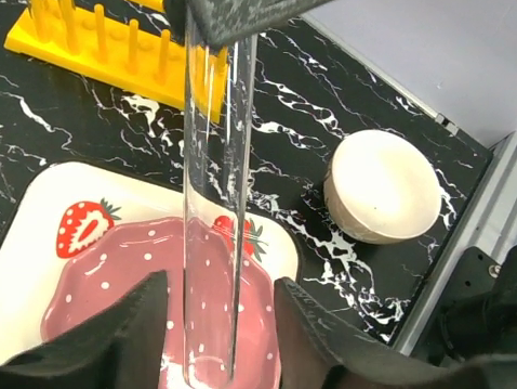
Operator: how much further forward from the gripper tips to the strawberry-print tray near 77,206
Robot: Approximately 18.7 cm.
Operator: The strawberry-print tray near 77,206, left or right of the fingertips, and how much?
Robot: Left 13.9 cm.
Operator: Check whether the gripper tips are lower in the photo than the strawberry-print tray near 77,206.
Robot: Yes.
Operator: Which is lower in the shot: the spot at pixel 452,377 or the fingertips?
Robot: The spot at pixel 452,377.
